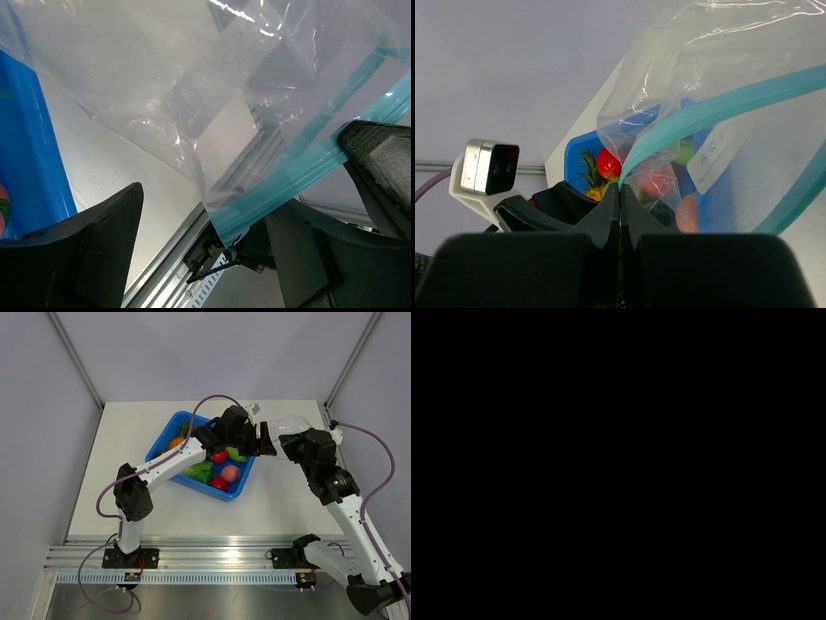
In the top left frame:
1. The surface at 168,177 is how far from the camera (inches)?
17 in.
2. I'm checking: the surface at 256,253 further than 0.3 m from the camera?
Yes.
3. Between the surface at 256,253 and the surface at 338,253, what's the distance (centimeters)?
37 cm.
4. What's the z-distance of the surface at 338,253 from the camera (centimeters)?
7 cm.
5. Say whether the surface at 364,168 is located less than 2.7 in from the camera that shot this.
No.
